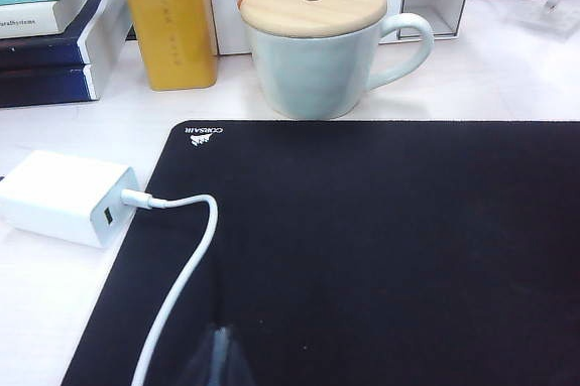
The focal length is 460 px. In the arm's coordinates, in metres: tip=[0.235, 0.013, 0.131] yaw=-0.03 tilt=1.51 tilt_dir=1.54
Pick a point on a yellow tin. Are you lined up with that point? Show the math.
Yellow tin: pixel (164, 3)
Where the gripper would land, going straight down: below the picture
Gap right in the picture ≈ -0.074 m
Gap up in the picture ≈ 0.303 m
Picture right, in the arm's axes = (cos(yaw), sin(yaw)) = (cos(-0.03), sin(-0.03)) = (1.000, -0.030)
Picture up, in the arm's axes = (-sin(yaw), cos(yaw)) = (0.030, 1.000)
Move = gap right × picture right + gap up × picture up = -0.074 × (1.000, -0.030) + 0.303 × (0.030, 1.000) = (-0.065, 0.305) m
New position = tip + move = (0.235, 0.013) + (-0.065, 0.305) = (0.170, 0.318) m
Distance to move = √((-0.065)² + 0.305²) = 0.312 m
Lined up (within 0.02 m)? 0.312 ≥ 0.02, so no
